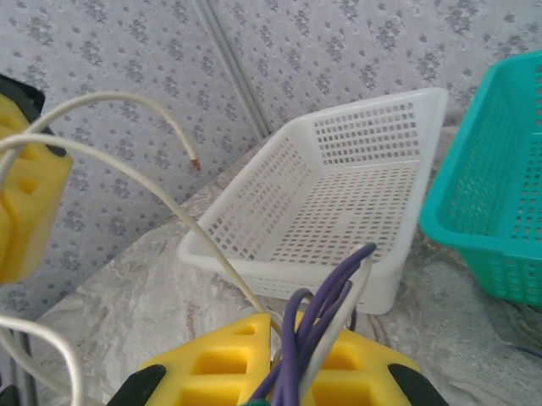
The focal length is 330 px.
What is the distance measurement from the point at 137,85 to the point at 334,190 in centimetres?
50.6

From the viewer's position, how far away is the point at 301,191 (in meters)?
0.56

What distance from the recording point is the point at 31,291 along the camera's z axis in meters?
0.66

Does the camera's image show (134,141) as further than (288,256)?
Yes

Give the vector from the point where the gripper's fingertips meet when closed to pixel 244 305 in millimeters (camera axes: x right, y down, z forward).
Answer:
(-37, 95, 329)

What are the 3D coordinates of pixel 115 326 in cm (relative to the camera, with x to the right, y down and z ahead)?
(-23.8, 18.7, 49.9)

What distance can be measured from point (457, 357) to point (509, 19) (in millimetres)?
438

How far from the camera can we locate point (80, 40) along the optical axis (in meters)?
0.65

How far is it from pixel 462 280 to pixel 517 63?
11.86 inches

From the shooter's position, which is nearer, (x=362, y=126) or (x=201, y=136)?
(x=362, y=126)

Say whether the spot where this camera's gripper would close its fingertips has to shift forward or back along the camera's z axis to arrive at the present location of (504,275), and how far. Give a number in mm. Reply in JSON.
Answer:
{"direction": "forward", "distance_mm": 162}

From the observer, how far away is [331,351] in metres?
0.07

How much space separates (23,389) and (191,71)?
2.280 ft

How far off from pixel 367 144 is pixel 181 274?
1.210 feet

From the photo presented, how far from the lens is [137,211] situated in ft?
2.53

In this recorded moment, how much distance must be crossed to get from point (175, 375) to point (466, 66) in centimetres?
59.8

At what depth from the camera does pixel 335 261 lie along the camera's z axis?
1.331 ft

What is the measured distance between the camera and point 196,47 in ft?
2.63

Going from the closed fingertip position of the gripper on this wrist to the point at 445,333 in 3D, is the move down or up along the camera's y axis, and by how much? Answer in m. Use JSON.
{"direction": "down", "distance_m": 0.080}

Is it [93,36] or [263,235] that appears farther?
[93,36]

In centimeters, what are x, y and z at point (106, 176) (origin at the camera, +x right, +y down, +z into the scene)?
(-36.1, -5.9, 71.6)

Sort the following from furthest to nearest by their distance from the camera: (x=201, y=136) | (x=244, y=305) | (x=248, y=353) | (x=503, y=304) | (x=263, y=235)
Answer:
(x=201, y=136), (x=263, y=235), (x=244, y=305), (x=503, y=304), (x=248, y=353)

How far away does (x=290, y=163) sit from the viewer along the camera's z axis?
557 mm

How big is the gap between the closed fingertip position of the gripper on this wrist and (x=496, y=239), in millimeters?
197

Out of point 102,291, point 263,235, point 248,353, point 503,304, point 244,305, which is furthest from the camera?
point 102,291

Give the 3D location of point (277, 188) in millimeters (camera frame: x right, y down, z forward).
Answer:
(8, -24, 523)

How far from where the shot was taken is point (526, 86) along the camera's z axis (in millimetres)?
423
